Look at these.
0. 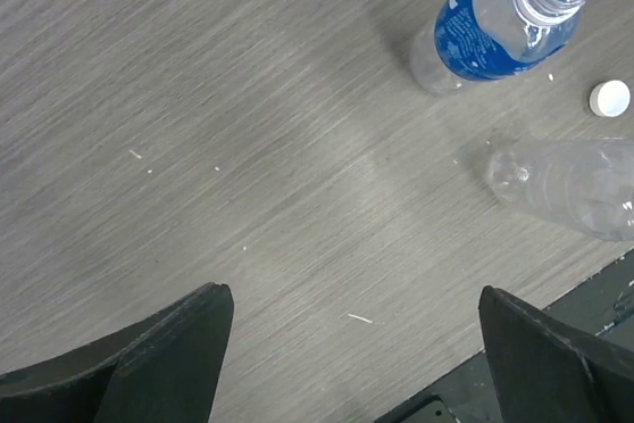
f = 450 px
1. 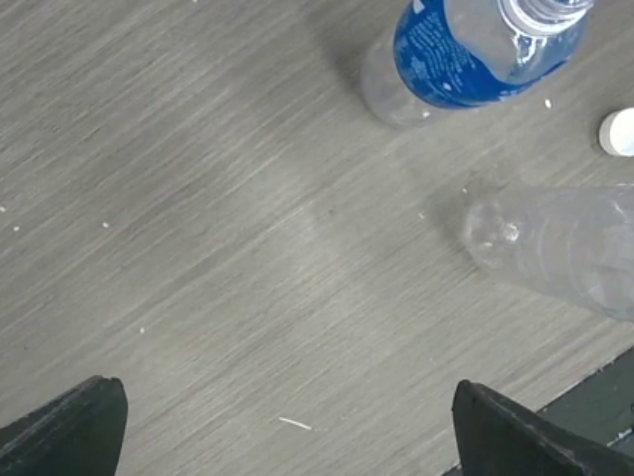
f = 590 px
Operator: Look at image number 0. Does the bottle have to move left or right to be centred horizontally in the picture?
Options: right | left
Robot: left
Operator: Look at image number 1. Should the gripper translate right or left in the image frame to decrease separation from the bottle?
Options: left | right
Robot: right
